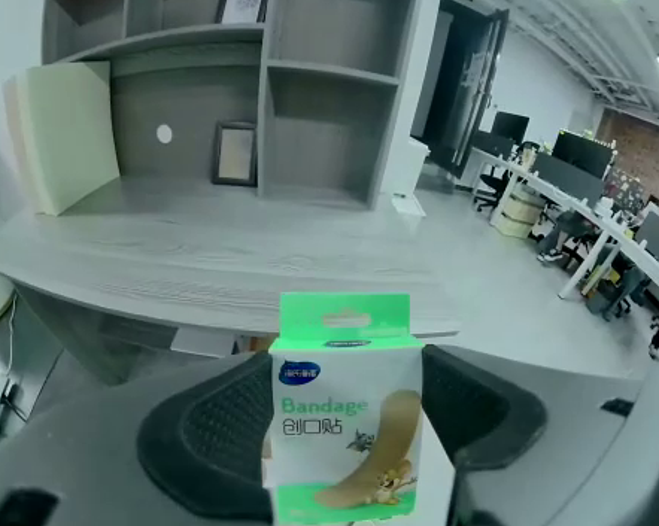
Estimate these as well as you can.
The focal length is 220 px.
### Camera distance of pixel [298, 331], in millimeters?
102 mm.

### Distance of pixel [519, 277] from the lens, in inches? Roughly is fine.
62 in.

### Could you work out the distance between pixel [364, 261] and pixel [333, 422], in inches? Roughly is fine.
11 in.

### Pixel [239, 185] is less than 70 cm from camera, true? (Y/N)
Y.

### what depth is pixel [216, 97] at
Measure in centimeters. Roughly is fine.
42 cm.

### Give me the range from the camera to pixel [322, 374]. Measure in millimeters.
89 mm.

